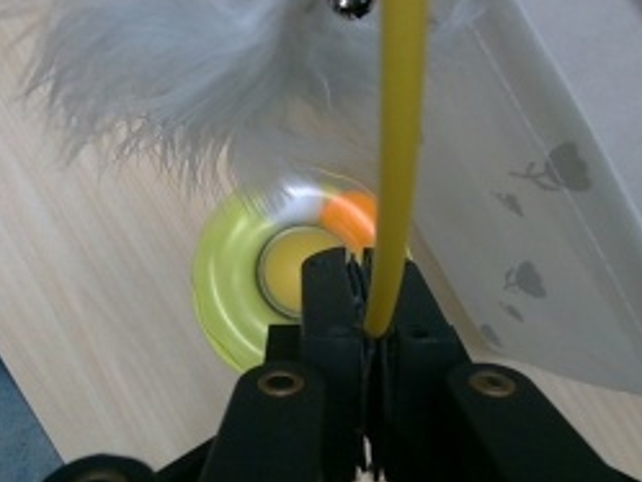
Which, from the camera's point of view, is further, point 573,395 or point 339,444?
point 573,395

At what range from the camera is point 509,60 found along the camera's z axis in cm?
20.0

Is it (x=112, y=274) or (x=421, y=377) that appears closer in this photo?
(x=421, y=377)

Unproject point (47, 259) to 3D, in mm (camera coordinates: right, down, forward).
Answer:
(-174, 12, 351)

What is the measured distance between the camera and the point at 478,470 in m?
0.062

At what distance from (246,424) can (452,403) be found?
0.086ft

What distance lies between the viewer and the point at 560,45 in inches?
15.55

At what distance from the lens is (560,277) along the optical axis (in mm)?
237

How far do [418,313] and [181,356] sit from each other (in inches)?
11.55

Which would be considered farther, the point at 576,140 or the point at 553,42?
the point at 553,42

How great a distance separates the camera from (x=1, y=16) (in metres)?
0.359

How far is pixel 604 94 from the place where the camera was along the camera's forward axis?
0.396 metres

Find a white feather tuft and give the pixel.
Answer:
(186,60)

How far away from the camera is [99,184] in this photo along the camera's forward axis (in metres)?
0.358

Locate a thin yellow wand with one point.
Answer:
[398,145]

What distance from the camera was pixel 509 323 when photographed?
1.045ft

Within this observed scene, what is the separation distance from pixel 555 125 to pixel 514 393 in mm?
149

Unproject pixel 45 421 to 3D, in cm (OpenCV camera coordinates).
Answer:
(-17.4, 11.4, 34.3)

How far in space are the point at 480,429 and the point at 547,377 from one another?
35.1cm
